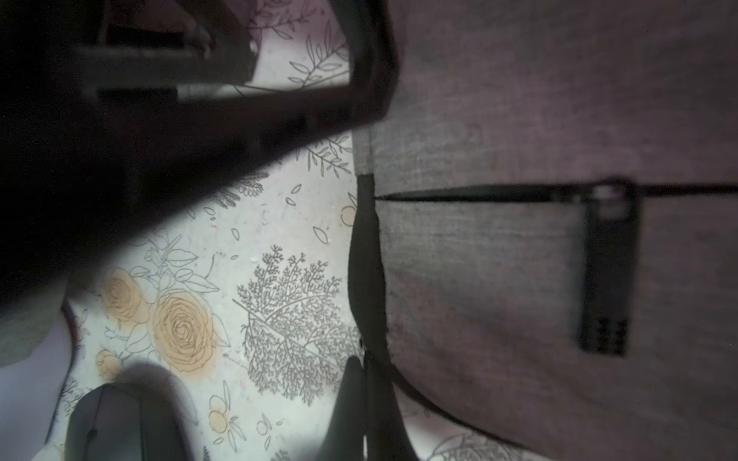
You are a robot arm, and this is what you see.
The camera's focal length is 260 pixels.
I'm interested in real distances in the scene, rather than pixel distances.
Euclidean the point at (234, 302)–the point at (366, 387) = 0.069 meters
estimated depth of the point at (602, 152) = 0.065 meters
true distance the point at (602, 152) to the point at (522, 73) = 0.027 meters
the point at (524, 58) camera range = 0.068 meters
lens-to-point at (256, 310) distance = 0.113 meters
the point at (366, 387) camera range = 0.084 meters
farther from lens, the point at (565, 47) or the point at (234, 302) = the point at (234, 302)
